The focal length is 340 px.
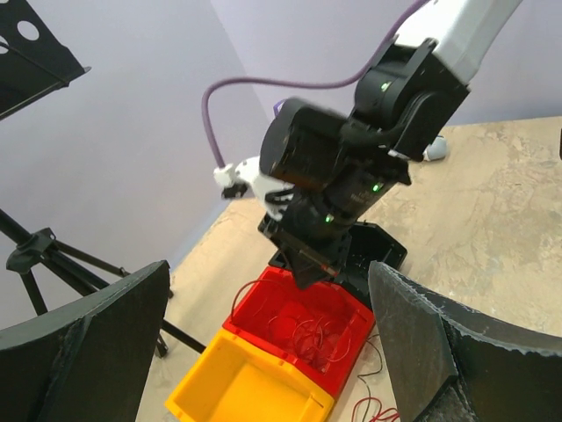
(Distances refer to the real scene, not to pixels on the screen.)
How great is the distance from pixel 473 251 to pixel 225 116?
2.296ft

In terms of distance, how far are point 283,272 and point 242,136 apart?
57.2cm

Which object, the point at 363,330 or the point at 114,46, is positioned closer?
the point at 363,330

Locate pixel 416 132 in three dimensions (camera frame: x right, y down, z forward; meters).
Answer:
(0.101, -0.063, 0.264)

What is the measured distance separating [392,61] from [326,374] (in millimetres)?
353

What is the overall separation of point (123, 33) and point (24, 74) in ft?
1.260

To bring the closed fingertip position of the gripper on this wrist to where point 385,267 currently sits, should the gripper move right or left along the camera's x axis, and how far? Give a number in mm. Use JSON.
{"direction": "right", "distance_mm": 46}

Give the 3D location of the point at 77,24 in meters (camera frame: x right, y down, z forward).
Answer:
(-0.398, -0.361, 0.645)

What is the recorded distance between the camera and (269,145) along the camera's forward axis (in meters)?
0.286

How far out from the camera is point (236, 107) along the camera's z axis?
3.179ft

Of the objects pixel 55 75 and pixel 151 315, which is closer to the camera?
pixel 151 315

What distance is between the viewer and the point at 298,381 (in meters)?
0.404

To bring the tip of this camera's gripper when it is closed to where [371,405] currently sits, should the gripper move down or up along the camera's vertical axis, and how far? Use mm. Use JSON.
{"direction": "down", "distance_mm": 209}

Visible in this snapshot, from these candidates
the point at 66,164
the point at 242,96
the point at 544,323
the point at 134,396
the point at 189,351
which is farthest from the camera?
the point at 242,96

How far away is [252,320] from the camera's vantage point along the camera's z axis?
52.8 centimetres

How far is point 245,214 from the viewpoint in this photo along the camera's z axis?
2.763 ft

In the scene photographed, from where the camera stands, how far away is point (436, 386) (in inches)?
3.32

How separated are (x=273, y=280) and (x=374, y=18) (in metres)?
0.586

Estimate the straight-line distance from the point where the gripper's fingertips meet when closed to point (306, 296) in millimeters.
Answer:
399

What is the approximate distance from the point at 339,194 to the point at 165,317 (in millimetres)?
521

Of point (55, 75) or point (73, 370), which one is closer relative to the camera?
point (73, 370)

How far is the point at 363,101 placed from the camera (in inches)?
11.89

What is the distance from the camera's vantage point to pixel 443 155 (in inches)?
27.13

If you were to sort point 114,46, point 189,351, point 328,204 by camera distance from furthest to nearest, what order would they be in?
point 114,46, point 189,351, point 328,204

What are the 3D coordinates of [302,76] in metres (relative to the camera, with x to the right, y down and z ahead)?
(0.042, -0.365, 0.906)

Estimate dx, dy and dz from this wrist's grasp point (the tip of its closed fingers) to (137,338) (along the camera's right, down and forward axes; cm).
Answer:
(-4.2, 1.8, -3.4)

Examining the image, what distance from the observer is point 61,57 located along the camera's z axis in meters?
0.432
